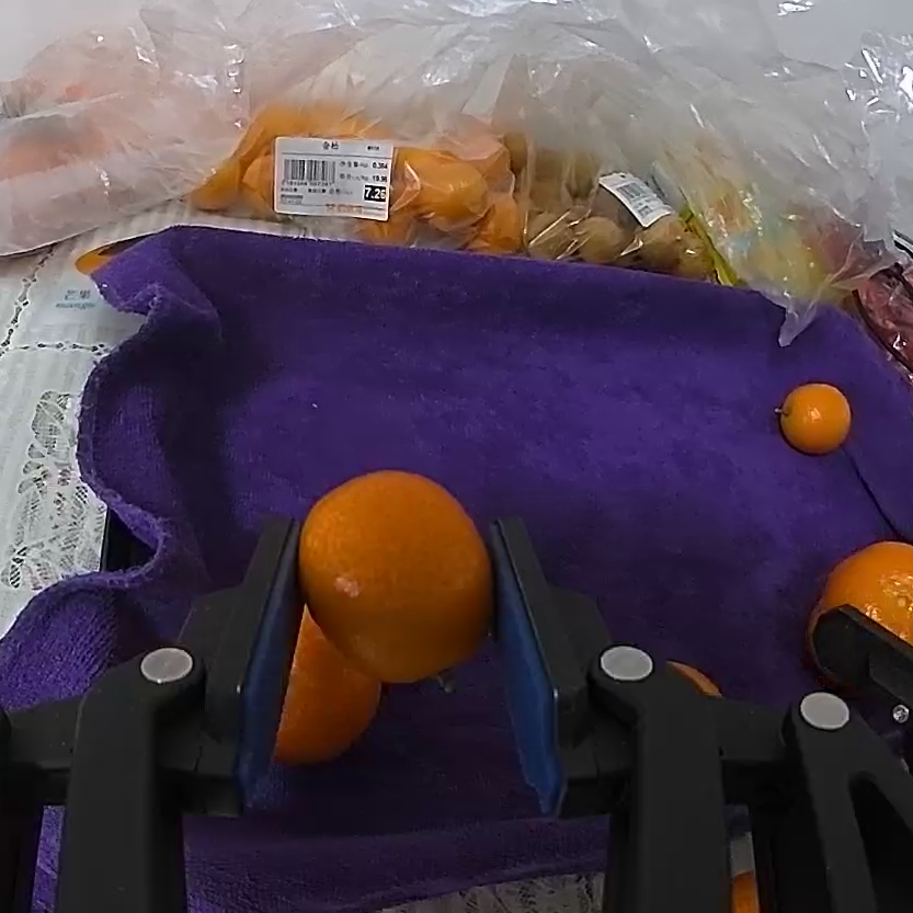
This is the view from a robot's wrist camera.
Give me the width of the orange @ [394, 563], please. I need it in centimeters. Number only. 3.0
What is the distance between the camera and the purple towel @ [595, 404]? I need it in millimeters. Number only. 260
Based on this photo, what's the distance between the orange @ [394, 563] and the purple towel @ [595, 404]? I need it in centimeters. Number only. 18.1
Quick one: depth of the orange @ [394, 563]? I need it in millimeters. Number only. 99
